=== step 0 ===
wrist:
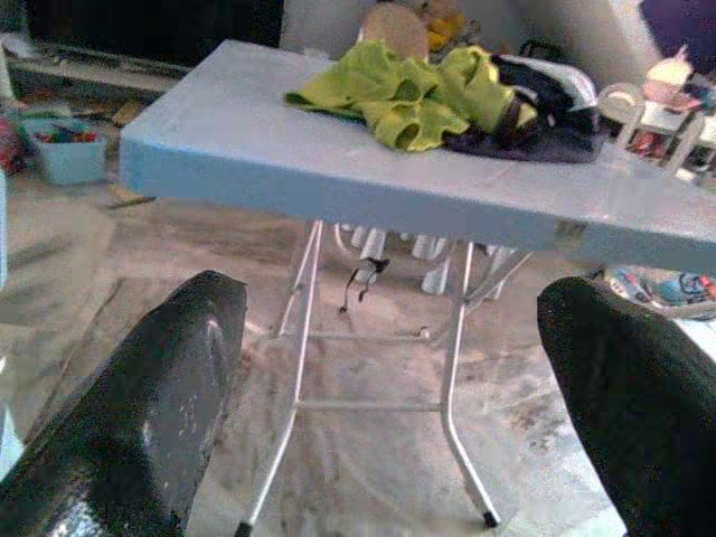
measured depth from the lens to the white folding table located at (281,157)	334 mm
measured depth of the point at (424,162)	408 mm
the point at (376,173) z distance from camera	351 mm
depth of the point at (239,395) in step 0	1066 mm
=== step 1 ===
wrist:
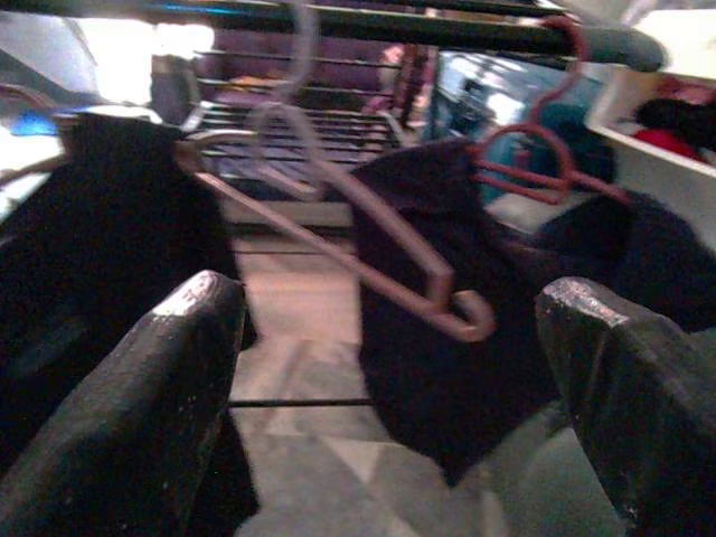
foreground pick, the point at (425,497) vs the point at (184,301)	The point at (184,301)
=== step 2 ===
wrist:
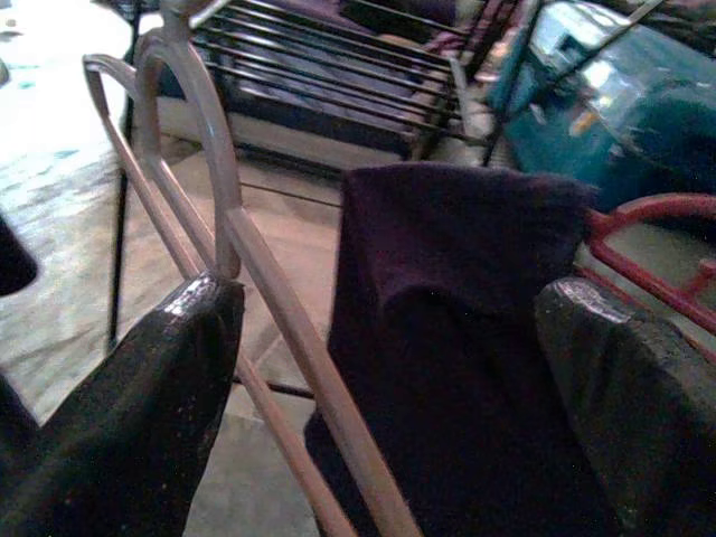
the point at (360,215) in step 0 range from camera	347 mm
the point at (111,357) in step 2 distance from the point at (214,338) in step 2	18 mm
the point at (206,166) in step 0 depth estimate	315 mm
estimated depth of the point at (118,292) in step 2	758 mm
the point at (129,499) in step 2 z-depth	61 mm
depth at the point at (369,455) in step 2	134 mm
